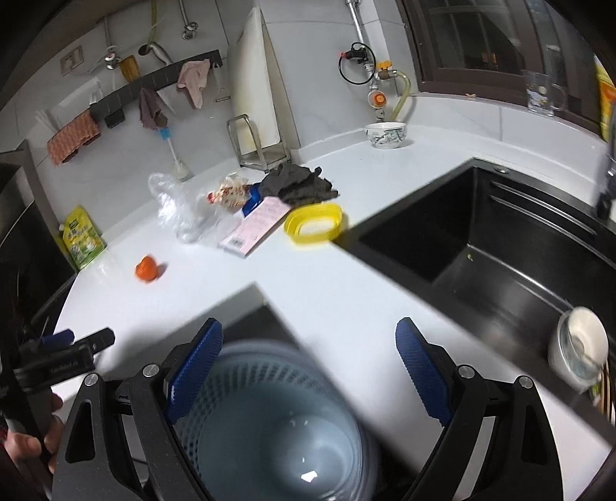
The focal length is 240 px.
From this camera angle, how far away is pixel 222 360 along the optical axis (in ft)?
0.88

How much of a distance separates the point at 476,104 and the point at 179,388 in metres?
0.69

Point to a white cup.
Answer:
[578, 355]

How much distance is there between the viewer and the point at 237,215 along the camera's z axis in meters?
0.41

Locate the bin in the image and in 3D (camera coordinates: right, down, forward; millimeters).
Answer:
(277,420), at (-58, 289, 363)

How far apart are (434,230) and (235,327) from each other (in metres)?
0.34

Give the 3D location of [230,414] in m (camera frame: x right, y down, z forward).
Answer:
(-0.128, 0.245, 0.313)

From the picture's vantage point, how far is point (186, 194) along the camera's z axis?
0.34 metres

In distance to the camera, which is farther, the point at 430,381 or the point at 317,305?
the point at 317,305

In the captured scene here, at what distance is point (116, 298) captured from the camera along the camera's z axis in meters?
0.30

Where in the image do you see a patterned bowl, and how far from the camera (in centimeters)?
(386, 134), 49.2 centimeters

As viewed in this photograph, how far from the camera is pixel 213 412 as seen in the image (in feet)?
0.95

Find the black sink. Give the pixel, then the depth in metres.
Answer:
[501,247], 0.398 metres

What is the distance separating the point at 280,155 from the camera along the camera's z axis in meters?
0.58

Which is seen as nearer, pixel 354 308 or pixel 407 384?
pixel 407 384

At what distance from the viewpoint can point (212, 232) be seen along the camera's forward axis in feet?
1.24

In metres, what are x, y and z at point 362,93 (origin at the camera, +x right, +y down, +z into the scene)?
(0.160, -0.506, 0.565)

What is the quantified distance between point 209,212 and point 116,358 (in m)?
0.27

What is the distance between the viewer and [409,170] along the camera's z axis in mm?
400

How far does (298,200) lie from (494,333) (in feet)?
0.96

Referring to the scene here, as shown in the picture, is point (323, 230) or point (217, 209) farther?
point (217, 209)
